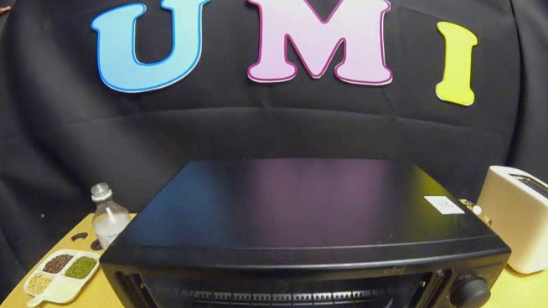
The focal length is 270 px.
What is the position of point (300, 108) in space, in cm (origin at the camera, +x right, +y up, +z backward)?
(6.4, 13.2, -67.3)

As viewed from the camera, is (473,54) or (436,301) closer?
(436,301)

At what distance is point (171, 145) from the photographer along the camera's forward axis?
0.678 metres

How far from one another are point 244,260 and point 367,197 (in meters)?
0.131

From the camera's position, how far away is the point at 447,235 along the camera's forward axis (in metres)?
0.166

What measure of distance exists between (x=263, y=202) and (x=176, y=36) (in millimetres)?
600

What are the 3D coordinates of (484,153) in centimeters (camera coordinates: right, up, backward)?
(69.7, 4.7, -72.7)

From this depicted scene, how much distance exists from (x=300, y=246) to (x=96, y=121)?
0.708 metres

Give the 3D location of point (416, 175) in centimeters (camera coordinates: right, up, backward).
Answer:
(16.0, -2.1, -28.2)

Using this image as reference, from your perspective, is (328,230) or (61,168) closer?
(328,230)

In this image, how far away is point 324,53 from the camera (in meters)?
0.640

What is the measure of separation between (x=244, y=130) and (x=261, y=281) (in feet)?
1.831

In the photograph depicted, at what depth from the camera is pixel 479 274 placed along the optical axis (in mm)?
150

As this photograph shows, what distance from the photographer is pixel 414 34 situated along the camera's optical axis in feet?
2.060

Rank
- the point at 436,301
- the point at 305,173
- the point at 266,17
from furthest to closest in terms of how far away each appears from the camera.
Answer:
the point at 266,17 > the point at 305,173 > the point at 436,301

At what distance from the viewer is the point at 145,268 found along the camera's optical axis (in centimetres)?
15.0

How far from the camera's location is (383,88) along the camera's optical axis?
2.185 feet

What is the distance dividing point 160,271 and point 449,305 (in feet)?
0.767

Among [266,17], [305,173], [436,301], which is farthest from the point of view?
[266,17]

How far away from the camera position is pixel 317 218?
0.197m

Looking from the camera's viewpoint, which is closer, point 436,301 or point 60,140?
point 436,301

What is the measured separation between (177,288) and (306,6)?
0.719 meters

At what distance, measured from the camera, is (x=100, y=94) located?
62.5cm
